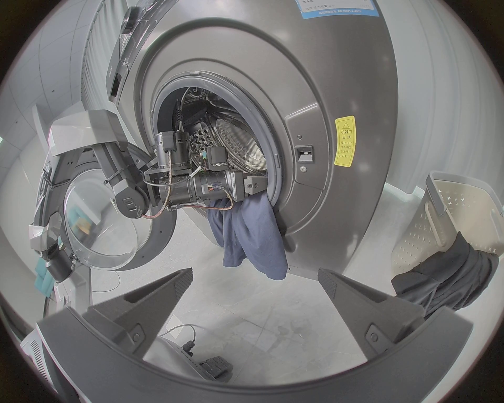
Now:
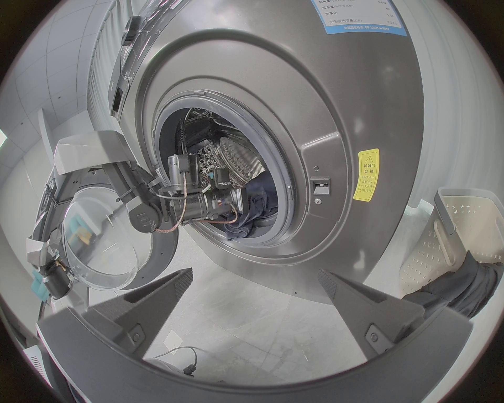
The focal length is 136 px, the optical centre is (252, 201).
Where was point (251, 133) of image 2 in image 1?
[241, 107]
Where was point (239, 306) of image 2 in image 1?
[236, 283]
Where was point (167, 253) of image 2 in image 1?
[166, 231]
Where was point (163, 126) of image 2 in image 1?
[161, 106]
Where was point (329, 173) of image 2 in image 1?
[311, 140]
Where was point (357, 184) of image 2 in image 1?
[336, 150]
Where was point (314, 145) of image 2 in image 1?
[296, 115]
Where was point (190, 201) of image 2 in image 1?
moved
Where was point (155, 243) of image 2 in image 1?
[154, 223]
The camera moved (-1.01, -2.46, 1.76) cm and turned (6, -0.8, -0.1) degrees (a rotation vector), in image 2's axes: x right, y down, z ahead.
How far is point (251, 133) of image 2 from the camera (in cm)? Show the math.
Same point in image 1: (241, 107)
Lens distortion: too large to triangulate
Depth by eye: about 13.9 cm
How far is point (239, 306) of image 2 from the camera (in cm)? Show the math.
Same point in image 1: (236, 283)
Lens distortion: too large to triangulate
Depth by eye: about 45.8 cm
